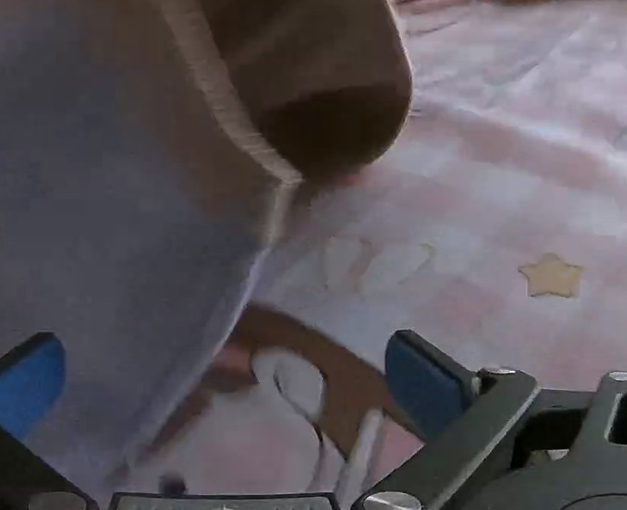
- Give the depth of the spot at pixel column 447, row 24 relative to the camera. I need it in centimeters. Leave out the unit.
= 46.7
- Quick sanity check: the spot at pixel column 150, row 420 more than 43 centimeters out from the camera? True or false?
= false
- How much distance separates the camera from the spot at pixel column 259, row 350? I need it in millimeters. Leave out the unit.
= 212
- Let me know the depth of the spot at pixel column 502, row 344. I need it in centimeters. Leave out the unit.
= 19.4
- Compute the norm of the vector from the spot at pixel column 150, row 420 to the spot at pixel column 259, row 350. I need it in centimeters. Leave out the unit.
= 5.2
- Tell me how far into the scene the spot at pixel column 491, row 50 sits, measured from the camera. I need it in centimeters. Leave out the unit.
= 40.0
